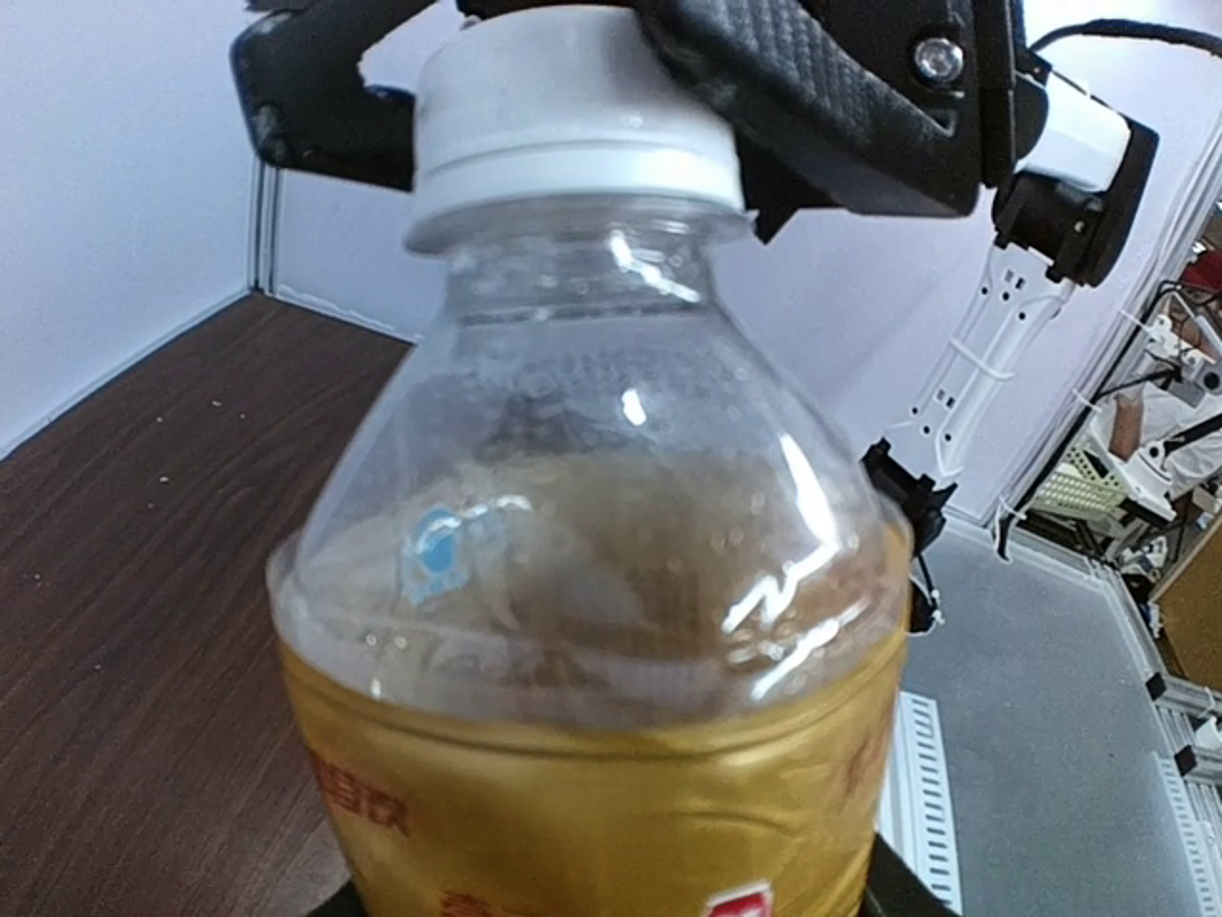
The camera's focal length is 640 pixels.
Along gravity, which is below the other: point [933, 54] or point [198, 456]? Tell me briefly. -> Point [198, 456] is lower.
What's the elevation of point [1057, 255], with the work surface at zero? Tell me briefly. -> Its height is 13.8 inches.
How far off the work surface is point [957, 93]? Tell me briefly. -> Its height is 14.6 inches.
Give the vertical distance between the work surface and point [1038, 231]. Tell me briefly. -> Its height is 14.1 inches.
